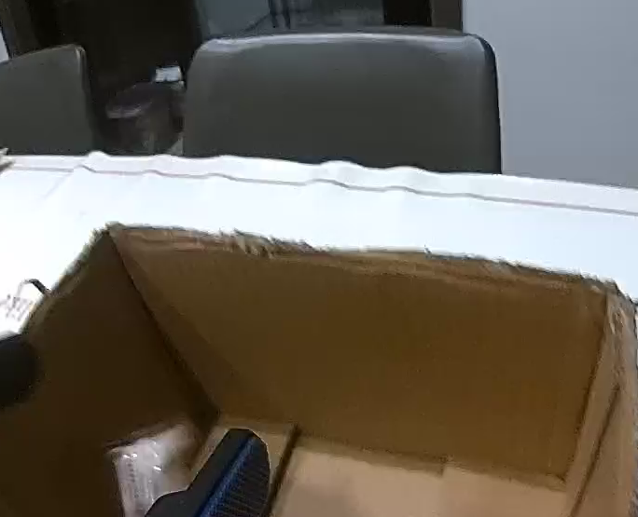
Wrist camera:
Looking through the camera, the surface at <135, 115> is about 218 cm away.
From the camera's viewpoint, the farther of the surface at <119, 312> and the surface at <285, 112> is the surface at <285, 112>.
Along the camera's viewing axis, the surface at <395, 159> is 57 cm out.
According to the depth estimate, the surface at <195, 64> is 65 cm from the camera.
